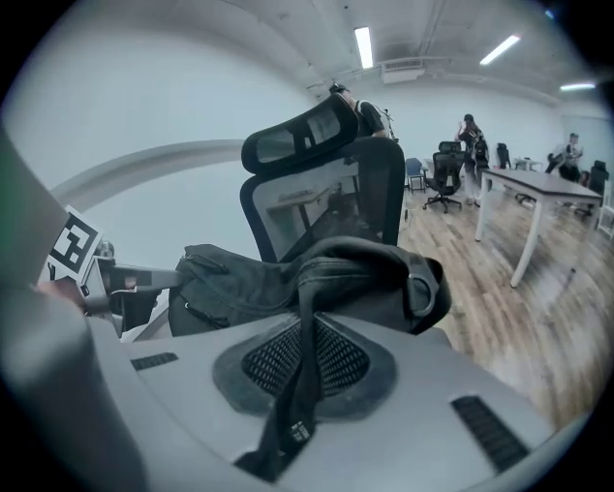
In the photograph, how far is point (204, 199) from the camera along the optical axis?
0.985m

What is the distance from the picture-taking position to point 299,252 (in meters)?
0.473

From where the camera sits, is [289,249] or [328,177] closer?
[328,177]

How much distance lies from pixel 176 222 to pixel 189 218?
0.098 metres

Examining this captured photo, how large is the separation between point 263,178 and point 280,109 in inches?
81.77

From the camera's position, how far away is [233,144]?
114.2 centimetres

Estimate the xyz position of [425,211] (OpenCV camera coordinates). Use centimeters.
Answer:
(183.4, -52.8, 184.4)

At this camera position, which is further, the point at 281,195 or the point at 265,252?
the point at 265,252

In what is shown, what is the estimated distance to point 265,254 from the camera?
51.5 centimetres

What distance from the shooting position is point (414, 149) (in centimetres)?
259.0

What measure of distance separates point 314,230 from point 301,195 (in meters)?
0.115

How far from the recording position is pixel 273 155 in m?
0.393

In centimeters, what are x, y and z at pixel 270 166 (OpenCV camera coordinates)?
(-11.3, -24.7, 40.9)

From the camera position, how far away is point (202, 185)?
96.3 cm

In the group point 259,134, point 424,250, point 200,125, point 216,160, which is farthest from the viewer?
point 424,250

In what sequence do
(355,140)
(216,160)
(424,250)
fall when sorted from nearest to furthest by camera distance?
(355,140), (216,160), (424,250)

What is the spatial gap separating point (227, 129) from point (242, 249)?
1106mm

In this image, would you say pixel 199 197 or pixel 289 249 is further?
pixel 199 197

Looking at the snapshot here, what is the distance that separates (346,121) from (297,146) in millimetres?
151

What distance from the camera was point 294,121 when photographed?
0.340 m

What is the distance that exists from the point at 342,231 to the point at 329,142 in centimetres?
24.1

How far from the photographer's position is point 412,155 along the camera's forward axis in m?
2.694

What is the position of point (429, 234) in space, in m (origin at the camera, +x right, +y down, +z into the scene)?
(1.425, -0.126, 1.392)
